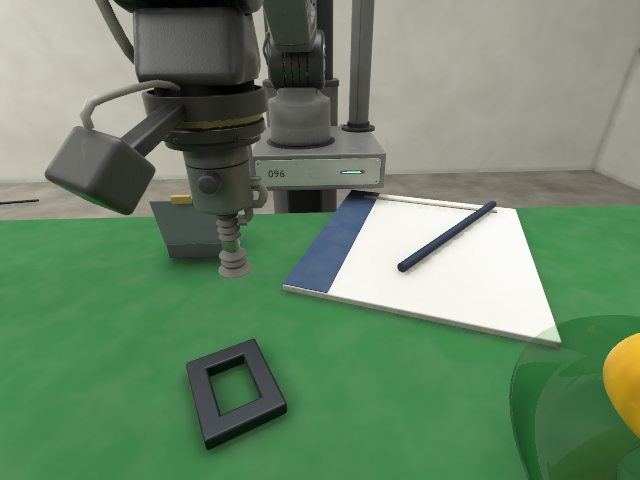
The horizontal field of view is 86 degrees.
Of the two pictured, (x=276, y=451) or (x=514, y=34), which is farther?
(x=514, y=34)

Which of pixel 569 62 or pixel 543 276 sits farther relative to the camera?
pixel 569 62

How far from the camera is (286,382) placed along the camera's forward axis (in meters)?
0.373

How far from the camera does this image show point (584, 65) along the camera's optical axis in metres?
2.915

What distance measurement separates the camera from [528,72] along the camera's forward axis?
292.8 centimetres

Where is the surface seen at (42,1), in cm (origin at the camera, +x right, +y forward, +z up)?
(-208.5, 258.6, 179.2)

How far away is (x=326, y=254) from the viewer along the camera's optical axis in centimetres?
57.6

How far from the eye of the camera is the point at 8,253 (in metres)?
0.618

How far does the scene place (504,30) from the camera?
9.091 feet

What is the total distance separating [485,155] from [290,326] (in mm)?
3376

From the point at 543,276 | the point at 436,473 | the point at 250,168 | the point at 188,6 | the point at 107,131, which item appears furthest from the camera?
the point at 107,131

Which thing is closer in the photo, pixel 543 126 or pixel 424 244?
pixel 424 244

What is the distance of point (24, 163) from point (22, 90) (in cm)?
66.4

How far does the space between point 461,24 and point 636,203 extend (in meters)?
1.950

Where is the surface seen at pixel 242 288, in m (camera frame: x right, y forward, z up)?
(-0.117, 0.520, -0.073)

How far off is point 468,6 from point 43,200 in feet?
12.371

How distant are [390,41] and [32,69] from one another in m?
2.920

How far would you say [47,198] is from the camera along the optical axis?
2.902 metres

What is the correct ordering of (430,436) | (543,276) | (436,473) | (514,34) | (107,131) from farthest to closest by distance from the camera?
(107,131) > (514,34) > (543,276) > (430,436) > (436,473)

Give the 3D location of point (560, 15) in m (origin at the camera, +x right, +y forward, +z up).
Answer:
(1.909, 2.732, 1.782)

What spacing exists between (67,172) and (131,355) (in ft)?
1.166

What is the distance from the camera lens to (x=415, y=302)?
1.539 ft

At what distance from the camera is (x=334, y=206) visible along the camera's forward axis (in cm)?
110.8
